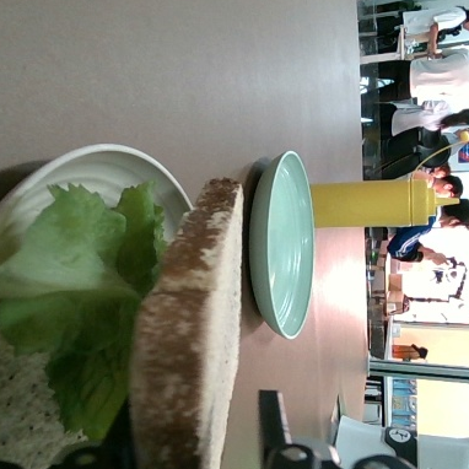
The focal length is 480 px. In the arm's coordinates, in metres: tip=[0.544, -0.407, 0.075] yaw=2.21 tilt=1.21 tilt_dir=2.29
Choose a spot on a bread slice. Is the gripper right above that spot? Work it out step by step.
Bread slice: pixel (187, 337)
Where the gripper would land: (84, 400)
Gap right in the image ≈ -0.055 m (measured parallel to the ground, though from here the point appears right of the landing spot)
Gap up in the image ≈ 0.041 m
Image right, in the arm's axes = (cos(yaw), sin(yaw)) = (cos(2.21), sin(2.21)) = (-0.597, 0.803)
Image up, in the arm's axes = (-sin(yaw), cos(yaw)) = (-0.803, -0.597)
Move = gap right × image right + gap up × image up = -0.055 × (-0.597, 0.803) + 0.041 × (-0.803, -0.597) = (0.000, -0.069) m
New position = tip + move = (0.544, -0.407) + (0.000, -0.069) = (0.544, -0.476) m
Distance to move = √(0.000² + (-0.069)²) = 0.069 m
Lined up (within 0.02 m)? 0.069 ≥ 0.02, so no
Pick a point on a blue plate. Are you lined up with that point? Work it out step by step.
Blue plate: pixel (282, 214)
Where the gripper would land: (84, 400)
Gap right in the image ≈ 0.394 m
Gap up in the image ≈ 0.083 m
Image right, in the arm's axes = (cos(yaw), sin(yaw)) = (cos(2.21), sin(2.21)) = (-0.597, 0.803)
Image up, in the arm's axes = (-sin(yaw), cos(yaw)) = (-0.803, -0.597)
Move = gap right × image right + gap up × image up = 0.394 × (-0.597, 0.803) + 0.083 × (-0.803, -0.597) = (-0.302, 0.267) m
New position = tip + move = (0.544, -0.407) + (-0.302, 0.267) = (0.242, -0.140) m
Distance to move = √((-0.302)² + 0.267²) = 0.403 m
Lined up (within 0.02 m)? 0.403 ≥ 0.02, so no
